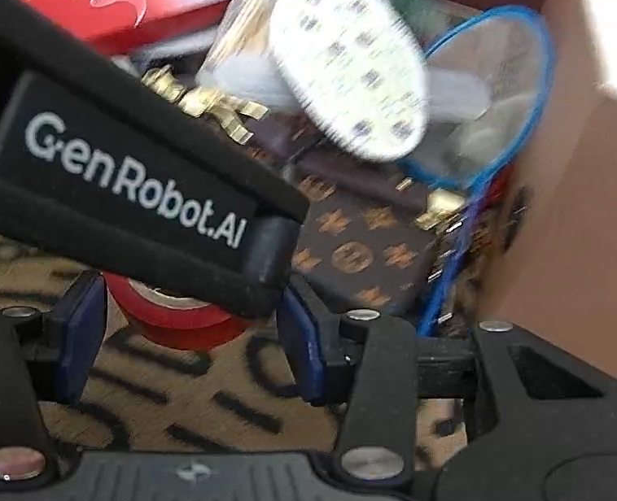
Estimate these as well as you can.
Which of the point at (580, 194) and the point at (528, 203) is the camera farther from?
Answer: The point at (528, 203), by depth.
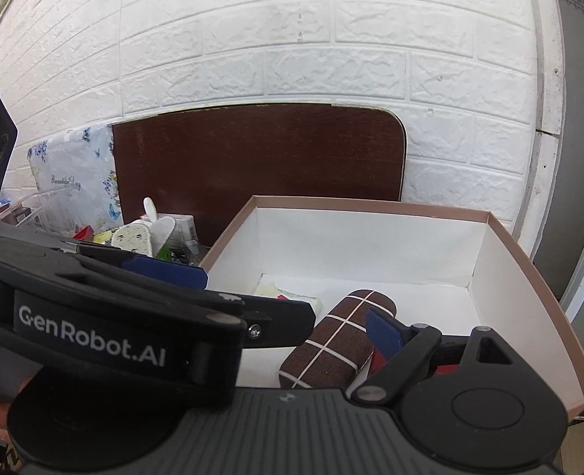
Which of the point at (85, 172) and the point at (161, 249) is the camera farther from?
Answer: The point at (85, 172), by depth.
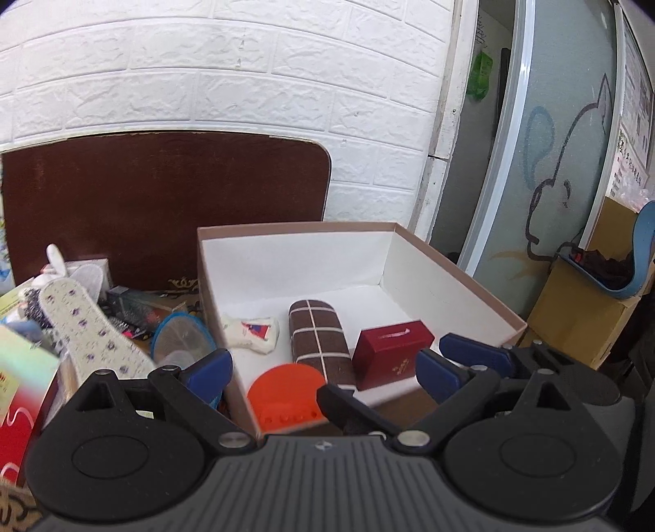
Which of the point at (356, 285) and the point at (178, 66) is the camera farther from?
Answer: The point at (356, 285), by depth.
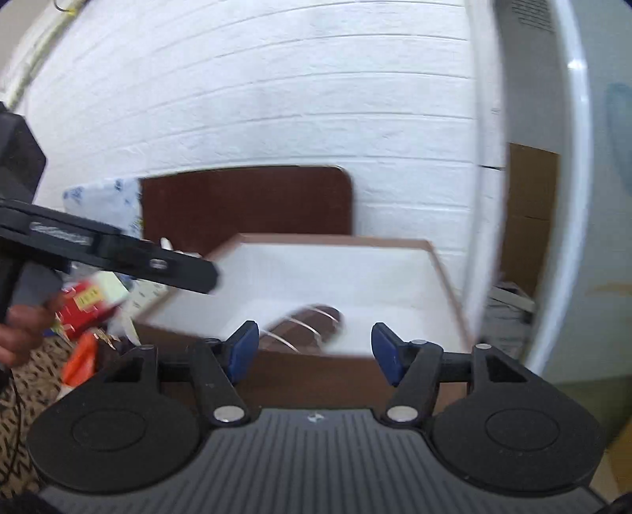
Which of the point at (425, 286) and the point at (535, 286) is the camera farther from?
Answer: The point at (535, 286), by depth.
